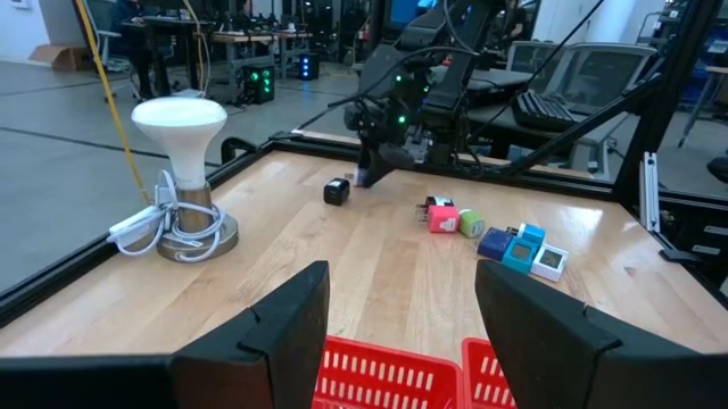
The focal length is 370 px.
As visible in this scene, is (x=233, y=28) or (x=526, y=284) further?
(x=233, y=28)

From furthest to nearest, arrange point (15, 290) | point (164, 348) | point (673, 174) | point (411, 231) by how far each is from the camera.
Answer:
point (673, 174)
point (411, 231)
point (15, 290)
point (164, 348)

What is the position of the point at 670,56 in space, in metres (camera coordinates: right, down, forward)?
(0.500, -0.251, 0.600)

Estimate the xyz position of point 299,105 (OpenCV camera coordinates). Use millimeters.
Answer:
(-837, -1283, 4576)

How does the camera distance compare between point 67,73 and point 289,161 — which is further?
point 67,73

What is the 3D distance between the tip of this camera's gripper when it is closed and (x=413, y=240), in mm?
417

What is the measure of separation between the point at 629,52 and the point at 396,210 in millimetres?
1566

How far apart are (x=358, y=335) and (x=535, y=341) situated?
0.298m

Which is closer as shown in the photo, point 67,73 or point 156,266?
point 156,266

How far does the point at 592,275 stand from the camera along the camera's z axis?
1.577 feet

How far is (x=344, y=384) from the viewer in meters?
0.288

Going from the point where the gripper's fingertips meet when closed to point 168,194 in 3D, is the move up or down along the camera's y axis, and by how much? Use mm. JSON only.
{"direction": "up", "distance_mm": 35}

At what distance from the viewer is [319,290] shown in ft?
0.292

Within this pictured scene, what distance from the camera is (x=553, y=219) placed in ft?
2.048

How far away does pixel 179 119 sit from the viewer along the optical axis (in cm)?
36.9

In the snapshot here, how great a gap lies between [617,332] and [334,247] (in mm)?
436

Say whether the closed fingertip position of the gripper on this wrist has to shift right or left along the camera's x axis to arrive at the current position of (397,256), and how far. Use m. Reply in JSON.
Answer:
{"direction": "right", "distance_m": 0.030}

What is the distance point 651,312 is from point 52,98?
5.587 metres

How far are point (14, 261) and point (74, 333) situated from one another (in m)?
1.877

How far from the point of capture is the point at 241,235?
0.496 m

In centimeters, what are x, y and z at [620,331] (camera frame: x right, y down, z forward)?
(4.4, 2.1, 6.3)

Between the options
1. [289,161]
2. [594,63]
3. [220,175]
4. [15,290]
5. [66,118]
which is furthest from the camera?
[66,118]

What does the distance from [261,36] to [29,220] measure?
125.09 inches

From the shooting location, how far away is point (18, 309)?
33.7 cm

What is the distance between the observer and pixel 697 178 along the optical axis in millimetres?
3105

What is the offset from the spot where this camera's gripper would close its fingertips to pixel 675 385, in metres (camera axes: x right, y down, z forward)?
(0.028, 0.003, -0.065)

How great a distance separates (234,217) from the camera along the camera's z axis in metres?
0.535
